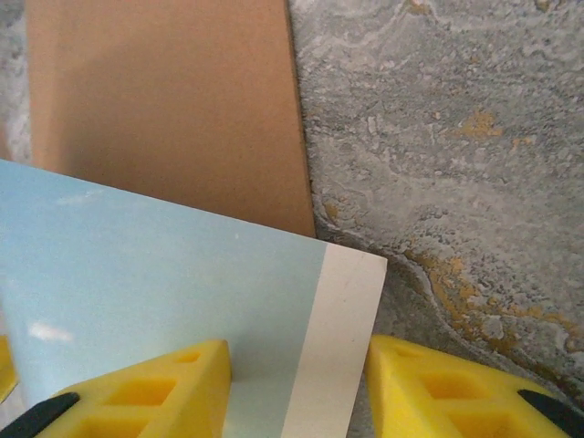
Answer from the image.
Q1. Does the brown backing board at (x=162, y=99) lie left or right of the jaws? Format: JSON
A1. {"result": "left"}

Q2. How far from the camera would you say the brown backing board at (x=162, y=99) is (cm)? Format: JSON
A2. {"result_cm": 17.7}

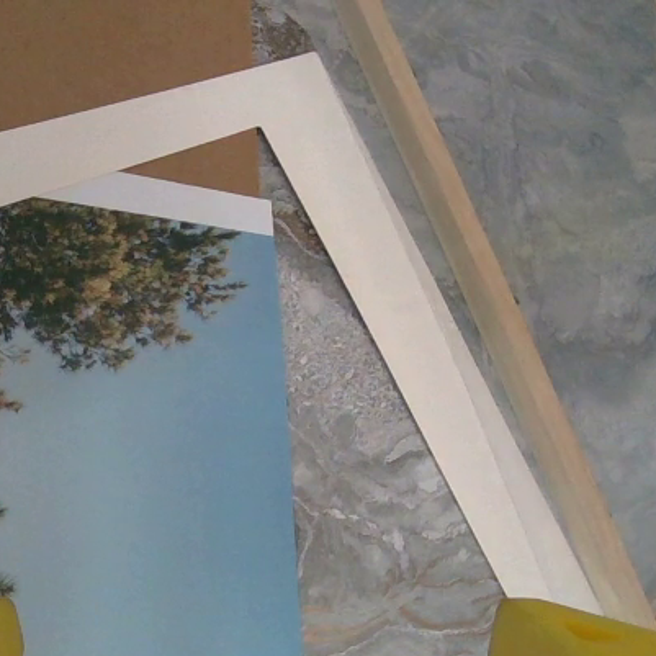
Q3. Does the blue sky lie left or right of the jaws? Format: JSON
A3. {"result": "left"}

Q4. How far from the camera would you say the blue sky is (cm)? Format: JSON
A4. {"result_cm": 21.6}

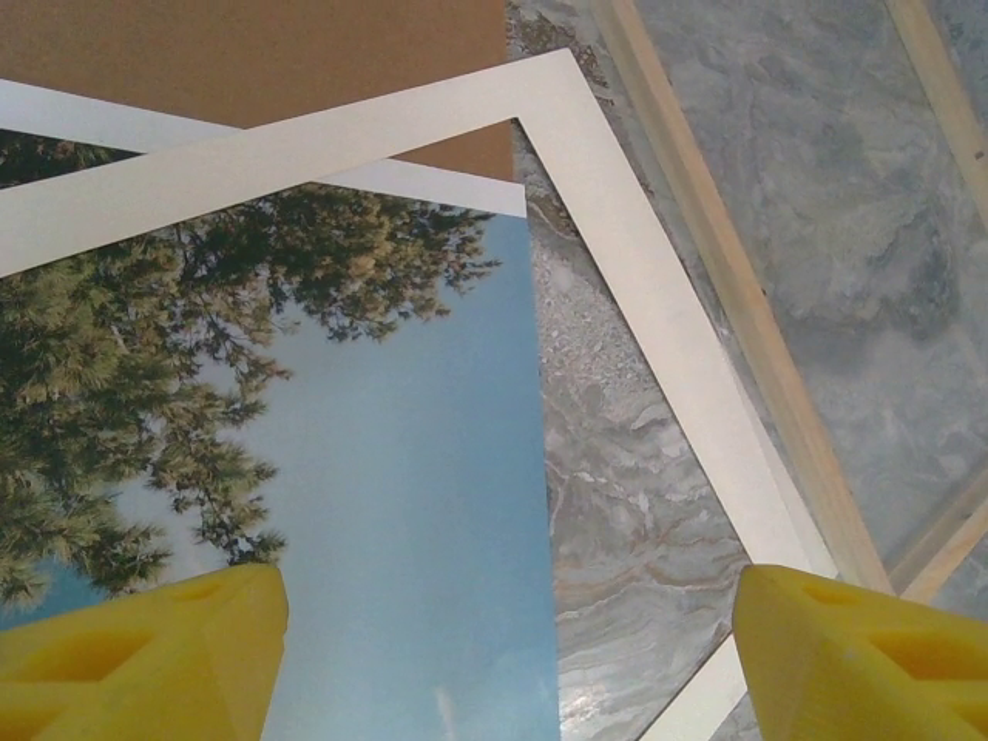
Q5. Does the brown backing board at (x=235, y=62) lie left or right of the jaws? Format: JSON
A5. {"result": "left"}

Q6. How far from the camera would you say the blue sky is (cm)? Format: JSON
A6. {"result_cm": 21.8}

